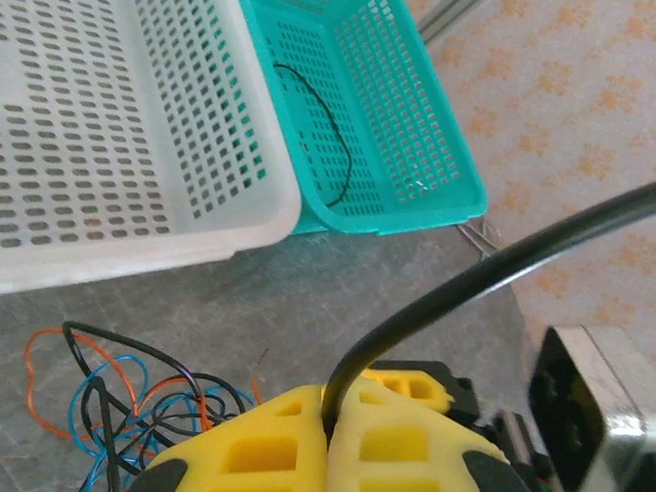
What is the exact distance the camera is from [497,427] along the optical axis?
18.9cm

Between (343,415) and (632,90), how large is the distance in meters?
0.694

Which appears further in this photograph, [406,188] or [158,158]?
[406,188]

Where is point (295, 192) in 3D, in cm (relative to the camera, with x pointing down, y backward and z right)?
(-3.5, -28.8, -2.1)

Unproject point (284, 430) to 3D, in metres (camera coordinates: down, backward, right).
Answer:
(0.030, -0.071, -0.007)

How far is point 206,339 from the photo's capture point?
32.7 cm

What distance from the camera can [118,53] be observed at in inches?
14.03

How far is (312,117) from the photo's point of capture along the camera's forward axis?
0.492m

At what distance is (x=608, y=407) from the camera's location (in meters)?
0.118

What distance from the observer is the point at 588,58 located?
613 mm

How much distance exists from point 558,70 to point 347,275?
48.0 cm

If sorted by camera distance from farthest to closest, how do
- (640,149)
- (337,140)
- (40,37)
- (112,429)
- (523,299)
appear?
(523,299) → (640,149) → (337,140) → (40,37) → (112,429)

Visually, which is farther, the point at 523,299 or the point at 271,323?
the point at 523,299

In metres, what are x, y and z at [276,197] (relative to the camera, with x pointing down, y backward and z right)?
(-0.032, -0.286, -0.034)

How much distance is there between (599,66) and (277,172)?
561 mm

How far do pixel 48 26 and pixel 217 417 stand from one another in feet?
1.040

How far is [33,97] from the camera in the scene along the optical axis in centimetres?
30.2

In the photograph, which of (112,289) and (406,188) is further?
(406,188)

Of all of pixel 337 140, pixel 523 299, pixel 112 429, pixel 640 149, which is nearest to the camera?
pixel 112 429

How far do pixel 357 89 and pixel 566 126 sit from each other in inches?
13.11

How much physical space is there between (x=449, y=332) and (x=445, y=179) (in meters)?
0.181

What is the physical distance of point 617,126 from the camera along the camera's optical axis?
1.959 ft

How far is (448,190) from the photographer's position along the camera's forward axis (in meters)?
0.483
